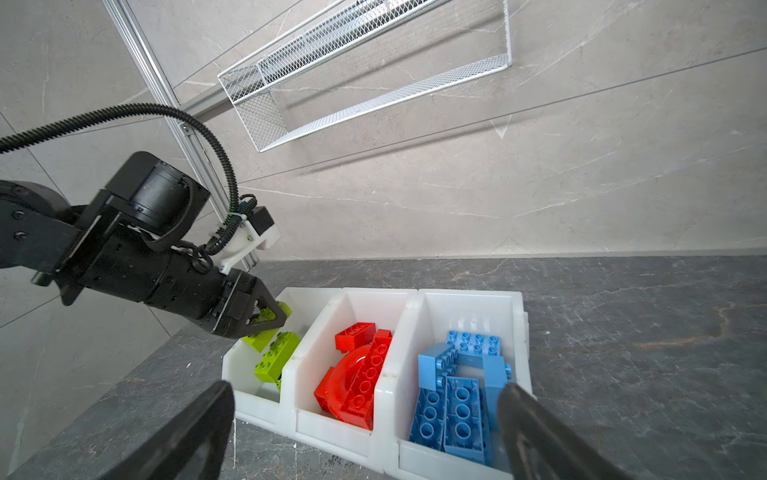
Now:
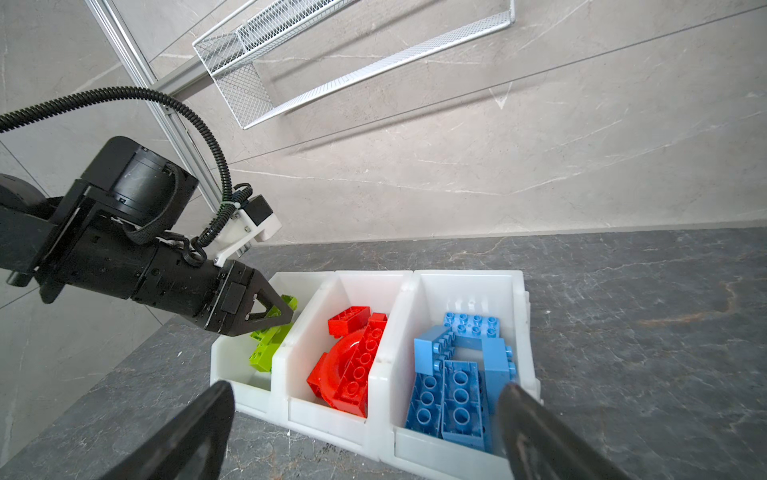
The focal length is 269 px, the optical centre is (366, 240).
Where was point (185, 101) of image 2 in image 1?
[204, 122]
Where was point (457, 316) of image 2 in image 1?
[459, 334]
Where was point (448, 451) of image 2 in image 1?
[450, 463]
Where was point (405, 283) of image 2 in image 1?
[409, 301]
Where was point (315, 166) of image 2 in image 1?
[324, 186]
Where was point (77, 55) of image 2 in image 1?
[109, 81]
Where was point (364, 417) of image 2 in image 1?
[370, 429]
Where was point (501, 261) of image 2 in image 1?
[503, 282]
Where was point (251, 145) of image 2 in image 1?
[264, 166]
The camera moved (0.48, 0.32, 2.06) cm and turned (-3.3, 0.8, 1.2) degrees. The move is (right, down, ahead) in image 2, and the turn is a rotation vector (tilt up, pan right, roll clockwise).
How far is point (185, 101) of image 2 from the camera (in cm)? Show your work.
Same point in image 1: (204, 122)
Lens distortion: small, but non-square pixels can throw off triangulation
Estimated depth ≈ 66.1 cm
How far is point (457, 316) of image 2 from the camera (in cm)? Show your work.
Same point in image 1: (459, 334)
Lens distortion: small
Corrected for the turn = (459, 334) rotated by (3.3, -0.8, -1.2) degrees = (455, 315)
Parallax in x = 455 − 457 = -2 px, too small to triangulate
Estimated depth ≈ 33.1 cm
